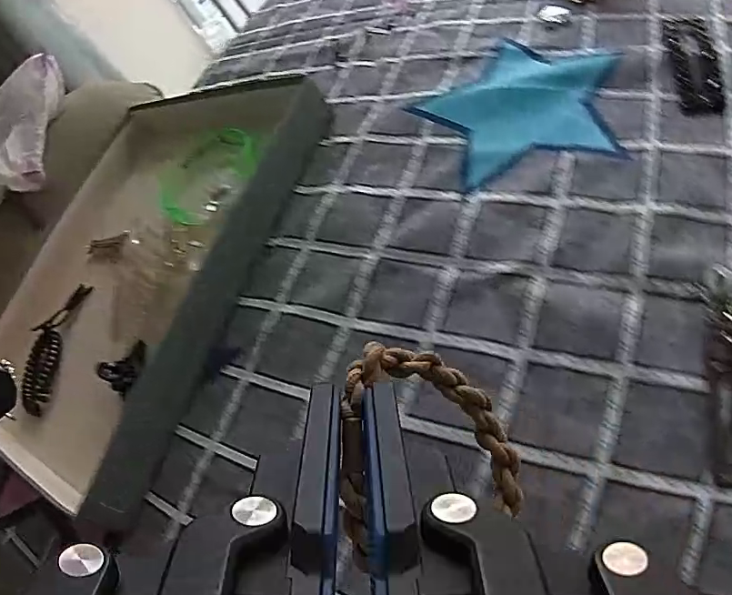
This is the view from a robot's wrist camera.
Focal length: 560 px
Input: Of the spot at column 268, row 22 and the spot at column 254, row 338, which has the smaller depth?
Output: the spot at column 254, row 338
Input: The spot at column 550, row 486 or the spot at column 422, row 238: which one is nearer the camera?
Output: the spot at column 550, row 486
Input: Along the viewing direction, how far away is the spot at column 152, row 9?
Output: approximately 112.6 centimeters
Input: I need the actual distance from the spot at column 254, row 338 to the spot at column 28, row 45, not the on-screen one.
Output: approximately 93.6 centimeters
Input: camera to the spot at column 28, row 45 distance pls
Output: approximately 83.7 centimeters
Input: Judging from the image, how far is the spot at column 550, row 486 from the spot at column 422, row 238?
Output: approximately 13.5 centimeters
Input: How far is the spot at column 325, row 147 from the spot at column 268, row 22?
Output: approximately 23.3 centimeters
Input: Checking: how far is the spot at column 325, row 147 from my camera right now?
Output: approximately 34.3 centimeters
